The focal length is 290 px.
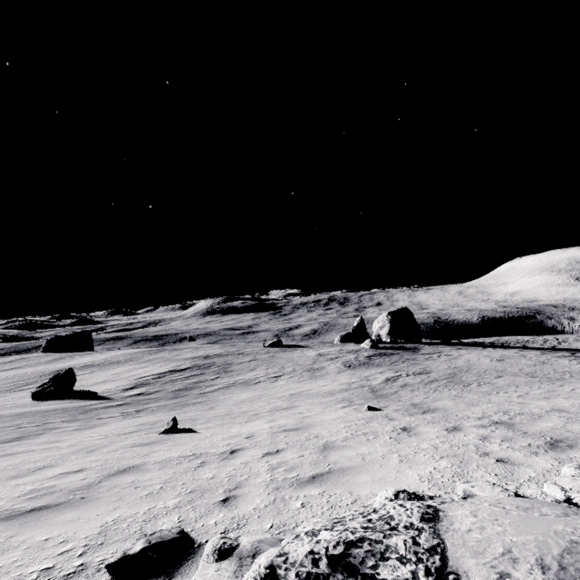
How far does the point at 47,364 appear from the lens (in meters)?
52.2

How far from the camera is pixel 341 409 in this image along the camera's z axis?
1145 centimetres

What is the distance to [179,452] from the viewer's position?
275 inches

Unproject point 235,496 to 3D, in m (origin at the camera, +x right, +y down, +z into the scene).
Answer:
(-0.78, 2.93, 4.12)

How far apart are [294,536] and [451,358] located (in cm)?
2686

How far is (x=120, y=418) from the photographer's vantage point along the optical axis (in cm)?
1365

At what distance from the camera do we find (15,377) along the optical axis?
4050 cm

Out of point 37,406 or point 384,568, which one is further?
point 37,406

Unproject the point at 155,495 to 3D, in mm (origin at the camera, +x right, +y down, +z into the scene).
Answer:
(-2074, 3163, 4469)

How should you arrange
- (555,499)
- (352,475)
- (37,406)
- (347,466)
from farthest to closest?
(37,406) → (347,466) → (352,475) → (555,499)

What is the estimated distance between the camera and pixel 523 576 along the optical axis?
177cm

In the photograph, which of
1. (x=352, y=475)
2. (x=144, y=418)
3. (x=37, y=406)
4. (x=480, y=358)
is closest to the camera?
(x=352, y=475)

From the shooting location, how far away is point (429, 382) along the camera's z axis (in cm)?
1546

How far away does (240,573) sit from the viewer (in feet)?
7.55

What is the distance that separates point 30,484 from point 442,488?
6.97m

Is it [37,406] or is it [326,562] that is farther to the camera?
[37,406]

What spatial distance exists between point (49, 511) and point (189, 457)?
109 inches

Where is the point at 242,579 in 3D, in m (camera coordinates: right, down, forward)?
(-0.36, 2.20, 2.20)

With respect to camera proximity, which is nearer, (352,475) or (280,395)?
(352,475)

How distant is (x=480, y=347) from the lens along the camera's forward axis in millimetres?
38938

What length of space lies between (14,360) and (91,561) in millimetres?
89446

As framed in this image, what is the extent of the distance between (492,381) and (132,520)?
15.7m

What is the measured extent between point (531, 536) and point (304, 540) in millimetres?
1629
